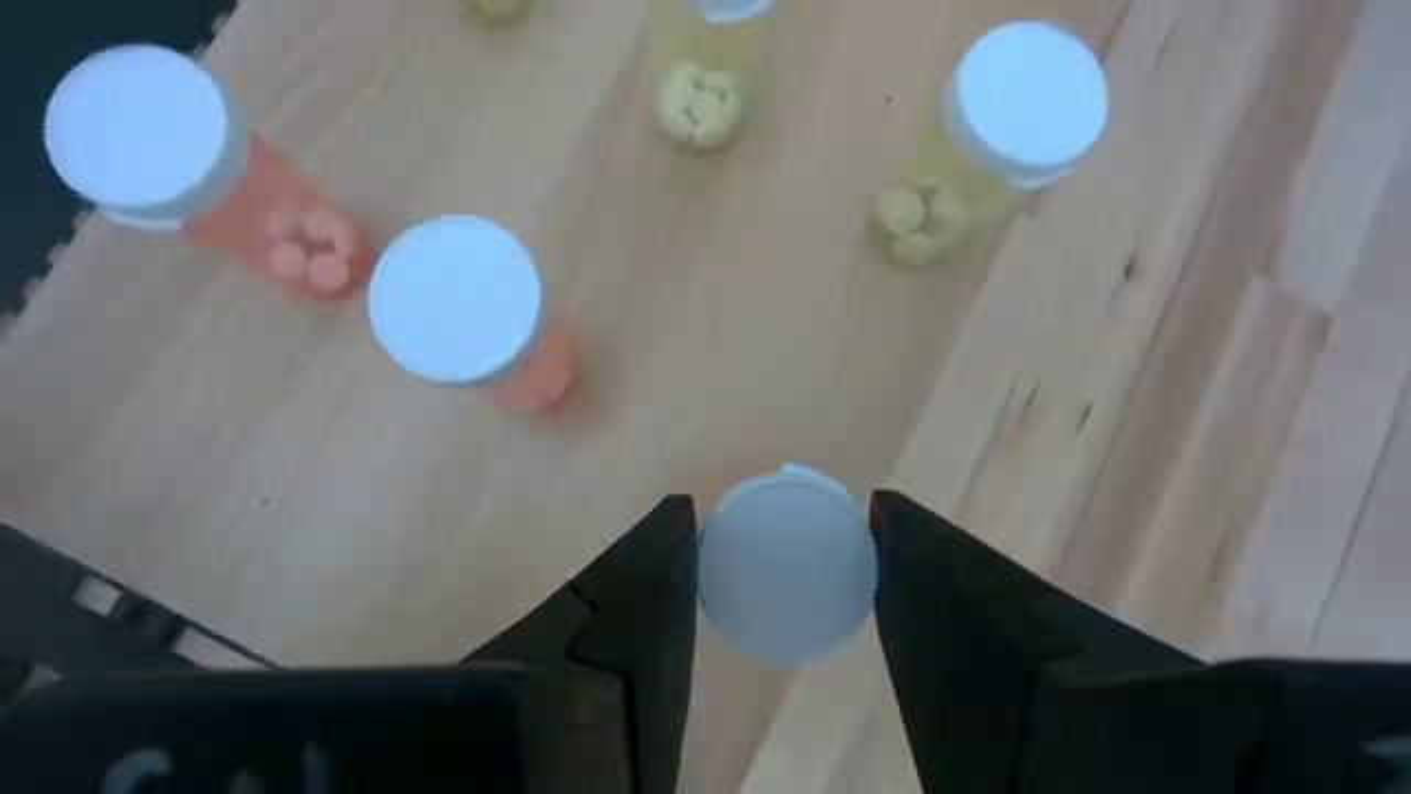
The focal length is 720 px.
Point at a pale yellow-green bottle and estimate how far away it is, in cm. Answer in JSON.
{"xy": [713, 91], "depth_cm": 17.3}
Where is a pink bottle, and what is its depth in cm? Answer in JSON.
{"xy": [159, 155], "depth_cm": 10.7}
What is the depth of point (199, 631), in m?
0.155
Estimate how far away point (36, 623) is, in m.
0.125
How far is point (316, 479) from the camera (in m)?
0.161
